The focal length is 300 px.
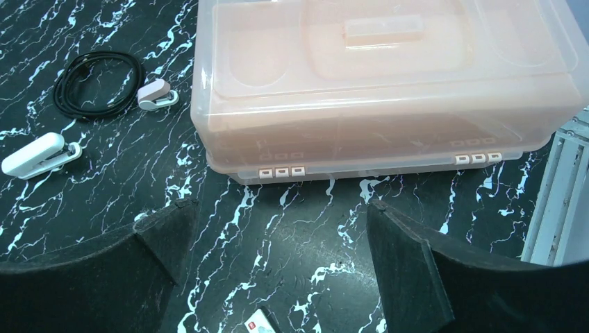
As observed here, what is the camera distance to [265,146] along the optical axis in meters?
0.330

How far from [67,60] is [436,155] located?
2.255 ft

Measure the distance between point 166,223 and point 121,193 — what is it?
438 millimetres

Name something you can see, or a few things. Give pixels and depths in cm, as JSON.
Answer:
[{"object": "large translucent pink lidded box", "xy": [383, 77], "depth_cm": 30.6}]

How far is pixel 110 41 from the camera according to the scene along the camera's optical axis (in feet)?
1.964

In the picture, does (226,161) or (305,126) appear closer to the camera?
(305,126)

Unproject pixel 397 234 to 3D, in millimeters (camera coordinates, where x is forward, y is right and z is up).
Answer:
(104, 36, -22)

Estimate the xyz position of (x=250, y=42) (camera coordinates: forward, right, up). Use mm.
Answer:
(322, -48, 136)

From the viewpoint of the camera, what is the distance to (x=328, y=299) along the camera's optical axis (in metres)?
0.419

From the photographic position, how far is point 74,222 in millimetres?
472

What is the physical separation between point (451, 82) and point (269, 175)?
22.2cm

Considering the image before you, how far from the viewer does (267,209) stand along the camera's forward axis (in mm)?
467

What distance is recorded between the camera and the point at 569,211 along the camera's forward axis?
45.4 cm

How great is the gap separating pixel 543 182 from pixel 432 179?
0.172 m

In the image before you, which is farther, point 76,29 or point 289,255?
point 76,29

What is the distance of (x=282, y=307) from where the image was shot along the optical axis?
418mm

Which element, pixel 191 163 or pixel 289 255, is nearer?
pixel 289 255

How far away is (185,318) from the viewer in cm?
41.8
